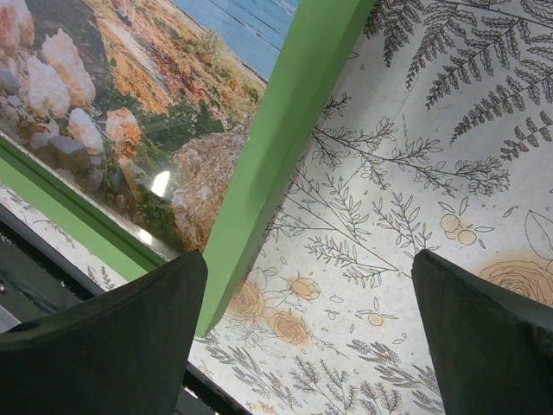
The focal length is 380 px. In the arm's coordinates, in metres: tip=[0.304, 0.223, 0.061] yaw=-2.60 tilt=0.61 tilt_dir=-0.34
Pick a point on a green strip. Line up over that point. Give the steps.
Green strip: at (328, 23)
Spot straight below the gripper: (353, 205)
Gap right in the image ≈ -0.005 m
Gap up in the image ≈ 0.086 m
Image right, in the arm's axes = (cos(yaw), sin(yaw)) = (cos(-2.60), sin(-2.60)) = (-0.857, -0.516)
Image up, in the arm's axes = (-sin(yaw), cos(yaw)) = (0.516, -0.857)
Move = gap right * image right + gap up * image up = -0.005 * (-0.857, -0.516) + 0.086 * (0.516, -0.857) = (0.049, -0.071) m
New position = tip + move = (0.304, 0.223) + (0.049, -0.071) = (0.353, 0.152) m
Distance to move = sqrt(0.049^2 + (-0.071)^2) = 0.086 m
Lined up to begin with (within 0.02 m)? 0.086 >= 0.02, so no
